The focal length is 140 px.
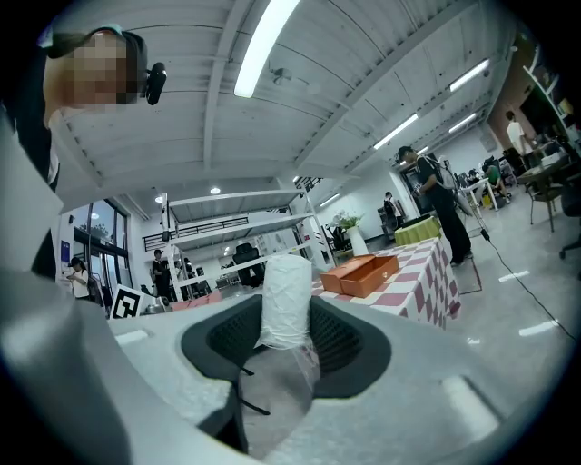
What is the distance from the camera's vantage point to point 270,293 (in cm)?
9.3

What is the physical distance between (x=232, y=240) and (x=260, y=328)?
215.1cm

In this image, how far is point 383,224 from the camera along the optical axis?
163.07 inches

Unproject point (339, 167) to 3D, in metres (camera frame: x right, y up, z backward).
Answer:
(1.645, 1.957, -3.981)

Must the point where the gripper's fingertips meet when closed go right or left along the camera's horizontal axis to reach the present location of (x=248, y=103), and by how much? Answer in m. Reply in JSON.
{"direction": "left", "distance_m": 0.521}

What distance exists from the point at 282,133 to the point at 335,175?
227.2 centimetres

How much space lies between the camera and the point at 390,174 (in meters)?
3.65

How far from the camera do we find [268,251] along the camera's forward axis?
6128 mm

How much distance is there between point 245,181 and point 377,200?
14.131 feet

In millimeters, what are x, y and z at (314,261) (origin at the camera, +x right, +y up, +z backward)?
(468, -560, -2359)

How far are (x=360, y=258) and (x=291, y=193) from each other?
5.689ft

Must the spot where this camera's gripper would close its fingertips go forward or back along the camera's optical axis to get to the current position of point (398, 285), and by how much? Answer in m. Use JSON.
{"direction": "forward", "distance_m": 0.243}

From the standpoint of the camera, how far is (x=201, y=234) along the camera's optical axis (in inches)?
52.06

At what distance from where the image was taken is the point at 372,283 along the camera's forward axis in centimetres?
40.1

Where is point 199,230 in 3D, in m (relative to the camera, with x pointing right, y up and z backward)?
(-4.354, -0.044, -6.066)

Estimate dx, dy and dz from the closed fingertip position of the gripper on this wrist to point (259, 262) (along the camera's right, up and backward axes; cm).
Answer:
(-32.8, -32.7, -144.7)

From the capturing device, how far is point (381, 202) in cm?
408.2

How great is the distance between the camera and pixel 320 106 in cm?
173.8

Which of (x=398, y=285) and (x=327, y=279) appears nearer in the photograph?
(x=398, y=285)

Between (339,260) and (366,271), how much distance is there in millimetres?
1696

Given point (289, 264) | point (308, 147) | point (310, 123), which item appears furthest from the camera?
point (308, 147)

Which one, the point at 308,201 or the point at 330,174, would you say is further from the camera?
the point at 330,174

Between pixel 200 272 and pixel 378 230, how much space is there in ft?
17.00

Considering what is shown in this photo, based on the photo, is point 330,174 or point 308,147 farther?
point 330,174

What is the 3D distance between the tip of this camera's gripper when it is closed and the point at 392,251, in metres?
0.93

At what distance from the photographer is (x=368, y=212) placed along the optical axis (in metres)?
4.53

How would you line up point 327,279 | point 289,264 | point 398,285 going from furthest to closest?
1. point 327,279
2. point 398,285
3. point 289,264
